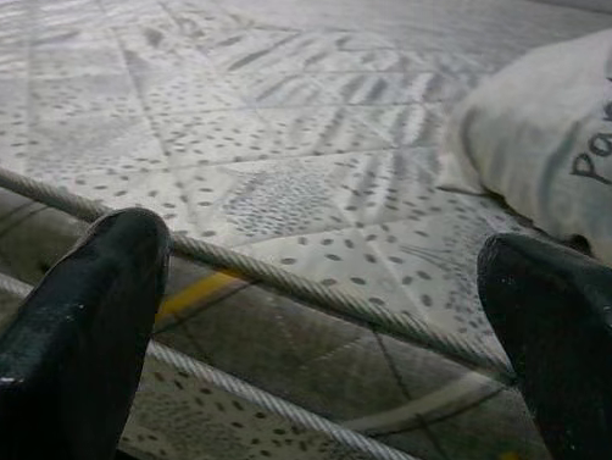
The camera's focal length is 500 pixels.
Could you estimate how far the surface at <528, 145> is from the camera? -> About 32.6 centimetres.
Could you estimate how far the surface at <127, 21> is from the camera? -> About 68.2 centimetres.
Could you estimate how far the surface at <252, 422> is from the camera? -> About 31.0 centimetres.
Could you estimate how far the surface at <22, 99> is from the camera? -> About 44.0 centimetres.
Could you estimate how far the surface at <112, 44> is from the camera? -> About 59.4 centimetres.
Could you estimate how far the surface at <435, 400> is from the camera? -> About 26.1 centimetres.
